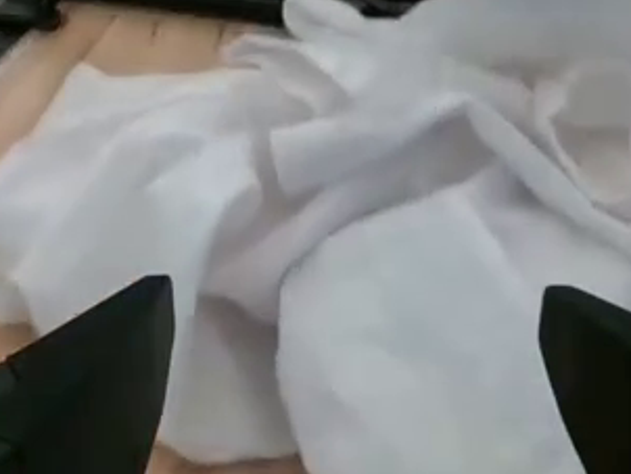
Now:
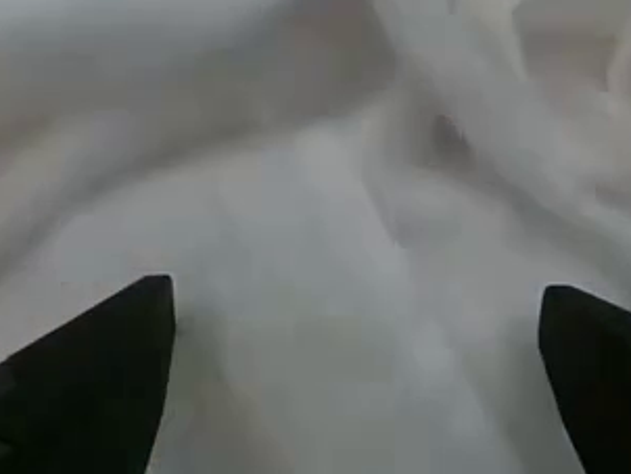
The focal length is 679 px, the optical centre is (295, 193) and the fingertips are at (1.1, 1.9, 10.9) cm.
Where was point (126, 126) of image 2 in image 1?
[354, 193]
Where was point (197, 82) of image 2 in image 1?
[384, 168]
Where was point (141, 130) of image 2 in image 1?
[361, 195]
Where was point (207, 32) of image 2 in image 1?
[390, 145]
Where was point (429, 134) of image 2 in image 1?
[514, 187]
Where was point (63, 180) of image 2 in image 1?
[325, 221]
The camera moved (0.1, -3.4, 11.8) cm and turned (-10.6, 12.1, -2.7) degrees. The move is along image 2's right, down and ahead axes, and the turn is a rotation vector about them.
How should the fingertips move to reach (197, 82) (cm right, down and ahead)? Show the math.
Match in image 1: (384, 168)
Lens distortion: small
With the camera's turn undone = (384, 168) rotated by (10.6, -12.1, 2.7) degrees = (244, 41)
Shift in x = 244 - 197 = 47 px
Pixels from centre = 244 - 295 = -51 px
Depth = (focal length * move right - pixels from centre * move ahead) / shift = (679 * 0.1 - (-51) * 11.8) / 47 = (67.9 - (-601.8)) / 47 = 669.7 / 47 = 14.2 cm
Right of the camera = (x - centre x) * depth / focal length = (197 - 295) * 14.2 / 679 = -2.0 cm
Down from the camera = (y - centre y) * depth / focal length = (82 - 193) * 14.2 / 679 = -2.3 cm
From the fingertips = (right, down, depth) - fingertips = (-2.0, -2.3, 14.2) - (1.1, 1.9, 10.9) = (-3.1, -4.2, 3.3) cm
Would the fingertips close on that exact spot? no
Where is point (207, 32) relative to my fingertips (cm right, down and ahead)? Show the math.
Match in image 1: (390, 145)
Lens distortion: small
With the camera's turn undone = (390, 145) rotated by (10.6, -12.1, 2.7) degrees = (251, 17)
Shift in x = 251 - 207 = 44 px
Pixels from centre = 251 - 295 = -44 px
Depth = (focal length * move right - pixels from centre * move ahead) / shift = (679 * 0.1 - (-44) * 11.8) / 44 = (67.9 - (-519.2)) / 44 = 587.1 / 44 = 13.3 cm
Right of the camera = (x - centre x) * depth / focal length = (207 - 295) * 13.3 / 679 = -1.7 cm
Down from the camera = (y - centre y) * depth / focal length = (32 - 193) * 13.3 / 679 = -3.2 cm
From the fingertips = (right, down, depth) - fingertips = (-1.7, -3.2, 13.3) - (1.1, 1.9, 10.9) = (-2.8, -5.1, 2.4) cm
Would the fingertips close on that exact spot? no
